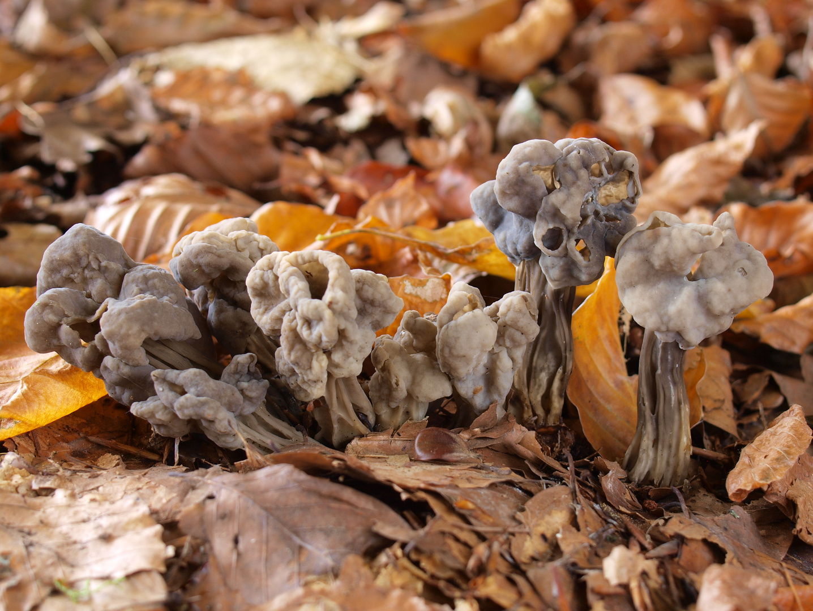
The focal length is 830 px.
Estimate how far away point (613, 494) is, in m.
0.24
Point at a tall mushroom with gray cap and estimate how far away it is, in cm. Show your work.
Position in the image: (557, 245)
Edges: (537, 421), (569, 141)
Span in the image = √((569 − 537)² + (421 − 141)²) = 282 px
True span ≈ 8.2 cm
Distance = focal length × true span ÷ span in the image = 830 × 8.2 ÷ 282 = 24.1 cm
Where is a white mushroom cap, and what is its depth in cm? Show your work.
Position in the image: (685, 288)
Edges: (617, 274), (771, 280)
Span in the image = √((771 − 617)² + (280 − 274)²) = 154 px
True span ≈ 4.2 cm
Distance = focal length × true span ÷ span in the image = 830 × 4.2 ÷ 154 = 22.6 cm
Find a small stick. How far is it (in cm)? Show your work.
Position in the image: (123, 448)
Edges: (85, 436), (160, 458)
Span in the image = √((160 − 85)² + (458 − 436)²) = 78 px
True span ≈ 2.4 cm
Distance = focal length × true span ÷ span in the image = 830 × 2.4 ÷ 78 = 25.5 cm
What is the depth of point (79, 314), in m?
0.23
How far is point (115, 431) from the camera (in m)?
0.27
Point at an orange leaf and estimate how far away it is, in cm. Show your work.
Position in the image: (603, 371)
Edges: (605, 261), (608, 459)
Span in the image = √((608 − 605)² + (459 − 261)²) = 198 px
True span ≈ 6.6 cm
Distance = focal length × true span ÷ span in the image = 830 × 6.6 ÷ 198 = 27.7 cm
